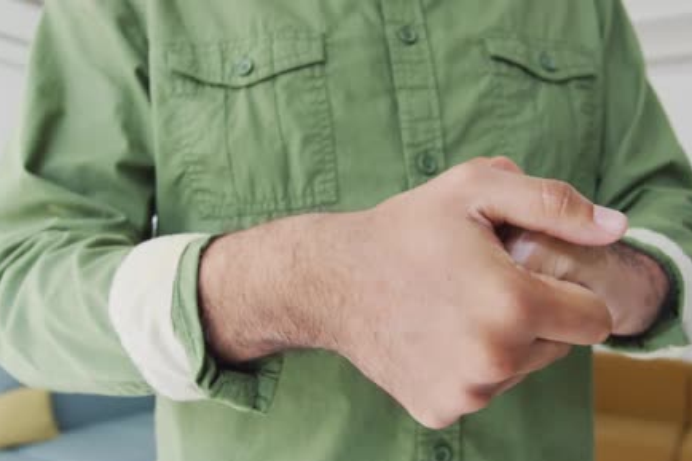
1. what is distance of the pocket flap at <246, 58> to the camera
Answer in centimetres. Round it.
The camera is 89cm from the pocket flap at <246, 58>.
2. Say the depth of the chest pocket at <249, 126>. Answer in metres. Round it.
About 0.87m from the camera.
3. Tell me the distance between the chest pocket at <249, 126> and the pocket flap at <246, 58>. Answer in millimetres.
It comes to 65mm.
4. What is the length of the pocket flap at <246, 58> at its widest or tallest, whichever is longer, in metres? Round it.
Roughly 0.14m at its longest.
